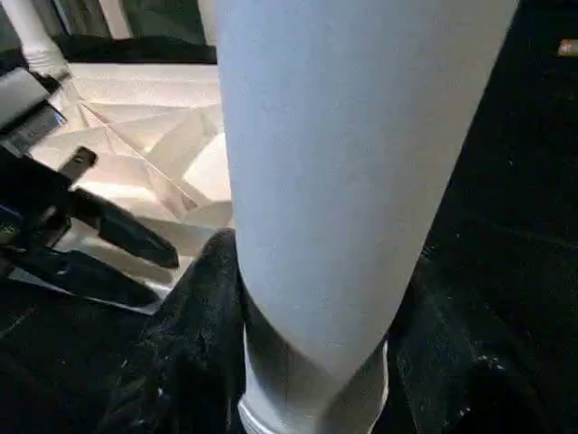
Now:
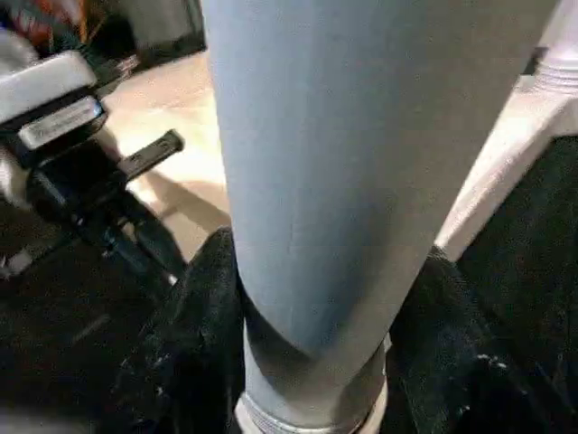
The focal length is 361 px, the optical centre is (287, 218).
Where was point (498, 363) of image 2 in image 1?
on the gripper
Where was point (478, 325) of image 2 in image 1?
on the gripper
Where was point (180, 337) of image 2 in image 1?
on the gripper
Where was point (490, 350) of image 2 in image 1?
on the gripper
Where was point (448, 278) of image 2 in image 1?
on the gripper
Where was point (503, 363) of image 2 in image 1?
on the gripper
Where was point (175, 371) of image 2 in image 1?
on the gripper
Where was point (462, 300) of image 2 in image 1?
on the gripper
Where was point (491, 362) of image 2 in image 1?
on the gripper
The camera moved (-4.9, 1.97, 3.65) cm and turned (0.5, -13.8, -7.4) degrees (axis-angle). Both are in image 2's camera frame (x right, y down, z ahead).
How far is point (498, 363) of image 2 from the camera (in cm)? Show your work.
In image 1: it moves with the camera, so can't triangulate
Depth by eye: about 5.5 cm
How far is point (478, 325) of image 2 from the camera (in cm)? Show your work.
In image 1: it moves with the camera, so can't triangulate
Depth by eye: about 6.2 cm
